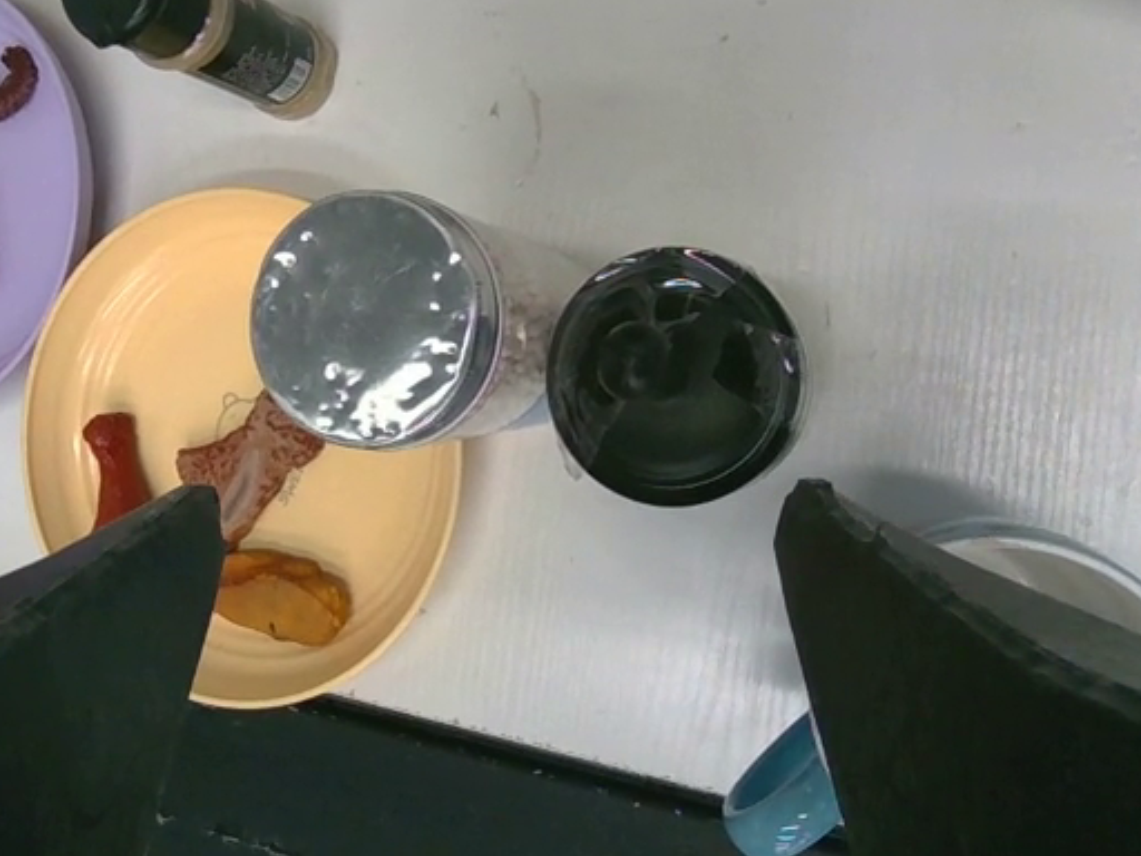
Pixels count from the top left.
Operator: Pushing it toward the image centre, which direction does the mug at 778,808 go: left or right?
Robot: Left.
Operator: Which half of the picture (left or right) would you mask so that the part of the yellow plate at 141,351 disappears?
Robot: Left.
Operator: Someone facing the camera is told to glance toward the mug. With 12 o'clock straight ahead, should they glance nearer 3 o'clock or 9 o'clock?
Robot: 9 o'clock.
